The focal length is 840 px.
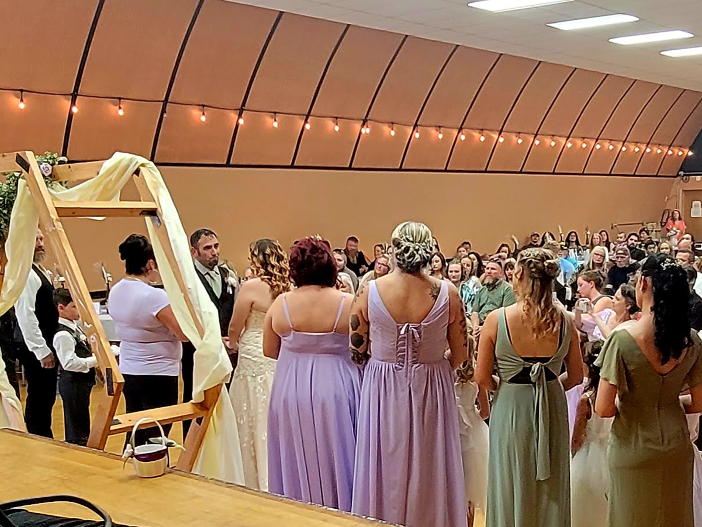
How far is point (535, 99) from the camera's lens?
538 inches

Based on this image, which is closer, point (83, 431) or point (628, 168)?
point (83, 431)

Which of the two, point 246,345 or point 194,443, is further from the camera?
point 246,345

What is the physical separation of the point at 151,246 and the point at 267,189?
22.5 ft

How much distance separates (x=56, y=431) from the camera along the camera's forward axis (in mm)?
6498

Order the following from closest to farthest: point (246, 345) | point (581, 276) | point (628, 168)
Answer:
point (246, 345)
point (581, 276)
point (628, 168)

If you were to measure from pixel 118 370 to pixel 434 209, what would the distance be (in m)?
10.3

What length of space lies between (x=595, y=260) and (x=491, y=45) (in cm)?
314

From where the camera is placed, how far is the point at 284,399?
3951 mm

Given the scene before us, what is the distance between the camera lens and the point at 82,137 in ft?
30.1

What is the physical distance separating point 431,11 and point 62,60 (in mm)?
3759

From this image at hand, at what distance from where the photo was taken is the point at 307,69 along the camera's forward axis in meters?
10.4

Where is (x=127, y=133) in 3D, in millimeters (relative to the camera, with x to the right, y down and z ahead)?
(-2493, -1457, 9422)

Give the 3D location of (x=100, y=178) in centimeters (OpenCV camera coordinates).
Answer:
(-111, -38, 375)

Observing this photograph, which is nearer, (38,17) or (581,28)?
(38,17)

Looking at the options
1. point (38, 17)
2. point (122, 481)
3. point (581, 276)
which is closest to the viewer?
point (122, 481)

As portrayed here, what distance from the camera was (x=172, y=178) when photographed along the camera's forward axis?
394 inches

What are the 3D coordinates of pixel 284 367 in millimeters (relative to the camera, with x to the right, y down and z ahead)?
(-312, 492, 3987)

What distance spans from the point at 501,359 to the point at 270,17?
6.88 m

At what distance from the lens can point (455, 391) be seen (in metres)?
4.00

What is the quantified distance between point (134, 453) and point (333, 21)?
8319 millimetres

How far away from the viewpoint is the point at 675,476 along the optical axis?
3.26 m

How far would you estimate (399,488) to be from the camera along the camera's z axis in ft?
12.2
